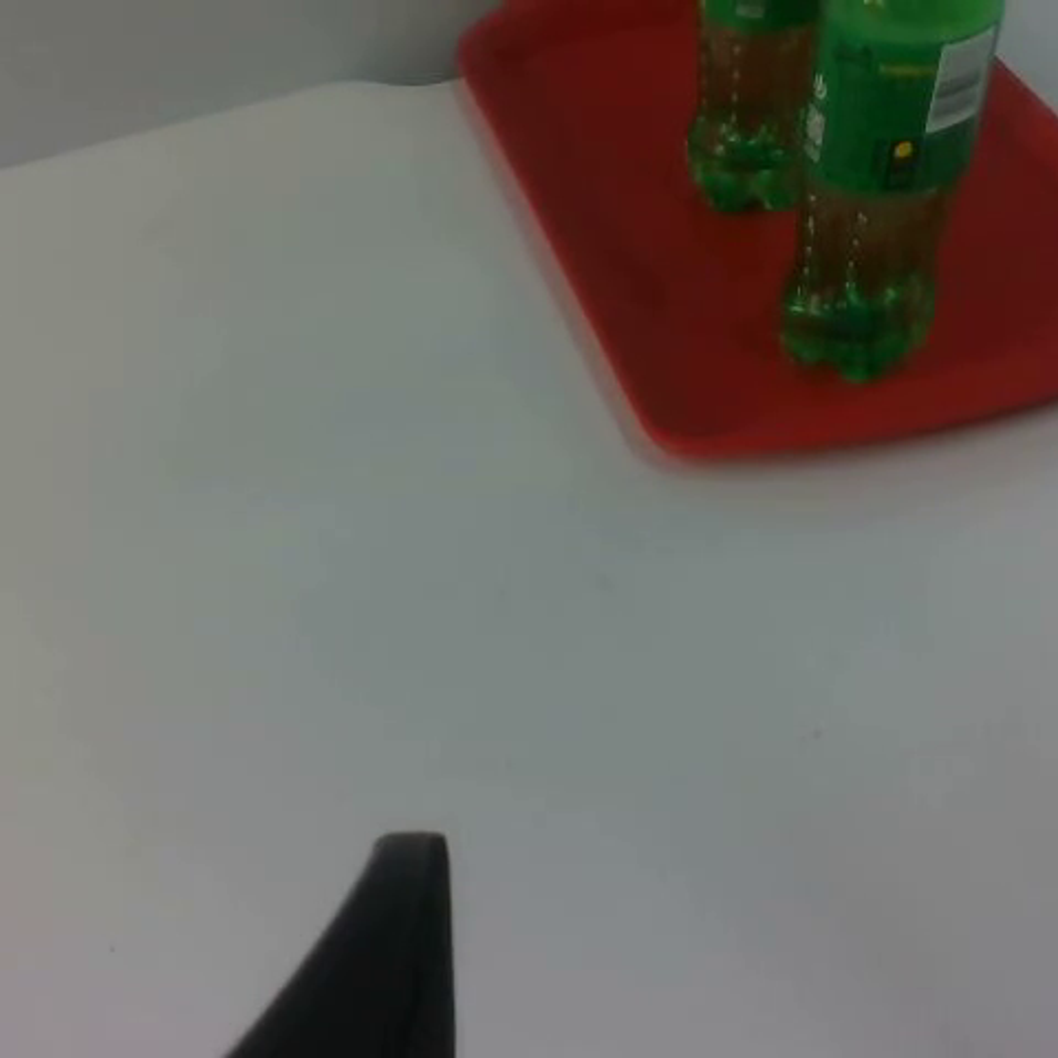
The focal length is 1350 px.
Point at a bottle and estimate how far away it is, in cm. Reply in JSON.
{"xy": [904, 65], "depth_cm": 45.5}
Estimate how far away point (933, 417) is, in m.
0.537
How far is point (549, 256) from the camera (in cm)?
64.1
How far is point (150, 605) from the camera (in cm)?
51.8
